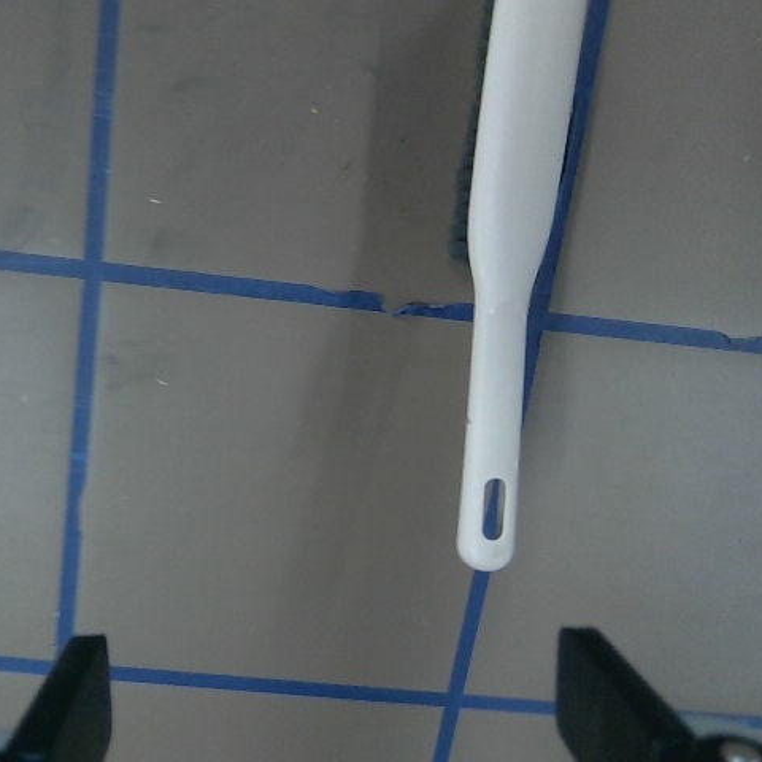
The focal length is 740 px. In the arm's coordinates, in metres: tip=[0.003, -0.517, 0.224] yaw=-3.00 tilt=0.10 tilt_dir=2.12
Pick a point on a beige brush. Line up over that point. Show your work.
Beige brush: at (516, 238)
Where the gripper would land: (281, 401)
Offset right in the image ≈ 0.107 m
Offset up in the image ≈ 0.085 m
Image right, in the arm's axes = (cos(yaw), sin(yaw)) = (cos(-3.00), sin(-3.00)) = (-0.990, -0.141)
Image up, in the arm's axes = (-sin(yaw), cos(yaw)) = (0.141, -0.990)
Move = offset right × image right + offset up × image up = 0.107 × (-0.990, -0.141) + 0.085 × (0.141, -0.990) = (-0.094, -0.099) m
New position = tip + move = (0.003, -0.517) + (-0.094, -0.099) = (-0.091, -0.616) m
Length of the move = √((-0.094)² + (-0.099)²) = 0.137 m
Already lined up (within 0.02 m)? 0.137 ≥ 0.02, so no
